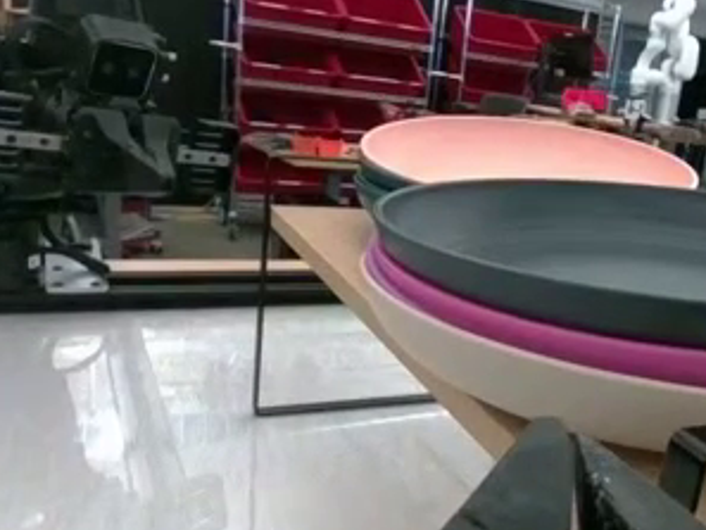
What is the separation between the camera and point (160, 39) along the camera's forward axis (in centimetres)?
59.2

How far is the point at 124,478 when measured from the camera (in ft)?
1.517

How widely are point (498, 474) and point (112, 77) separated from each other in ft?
1.812

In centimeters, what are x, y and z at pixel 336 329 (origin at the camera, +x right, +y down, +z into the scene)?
(-1.2, 6.1, 73.3)

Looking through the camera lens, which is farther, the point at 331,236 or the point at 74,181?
the point at 74,181

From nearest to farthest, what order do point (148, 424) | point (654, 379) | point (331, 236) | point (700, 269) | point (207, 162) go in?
point (654, 379) < point (700, 269) < point (331, 236) < point (148, 424) < point (207, 162)

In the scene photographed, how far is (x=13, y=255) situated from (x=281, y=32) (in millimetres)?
3786

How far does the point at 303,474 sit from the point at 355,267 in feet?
0.518

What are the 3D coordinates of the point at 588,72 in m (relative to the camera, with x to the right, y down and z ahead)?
(1.368, -1.116, 4.368)

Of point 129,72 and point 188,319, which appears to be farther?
point 188,319

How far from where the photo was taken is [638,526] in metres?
0.068

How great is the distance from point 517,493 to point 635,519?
1.3cm

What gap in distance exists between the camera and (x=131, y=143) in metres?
0.559

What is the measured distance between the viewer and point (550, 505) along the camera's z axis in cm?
7.3

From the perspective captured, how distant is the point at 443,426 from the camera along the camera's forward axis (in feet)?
1.816

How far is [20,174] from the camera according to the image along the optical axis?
0.570 m

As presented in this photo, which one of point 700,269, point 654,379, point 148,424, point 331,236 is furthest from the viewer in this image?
point 148,424

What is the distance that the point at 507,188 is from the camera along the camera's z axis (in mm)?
313

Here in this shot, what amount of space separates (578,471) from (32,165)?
54.8 cm

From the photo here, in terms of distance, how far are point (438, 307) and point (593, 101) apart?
417.0 centimetres

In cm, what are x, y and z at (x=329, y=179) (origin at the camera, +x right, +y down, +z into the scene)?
(-7.8, -34.0, 318.5)

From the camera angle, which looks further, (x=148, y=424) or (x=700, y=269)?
(x=148, y=424)

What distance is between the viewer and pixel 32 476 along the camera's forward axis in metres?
0.461
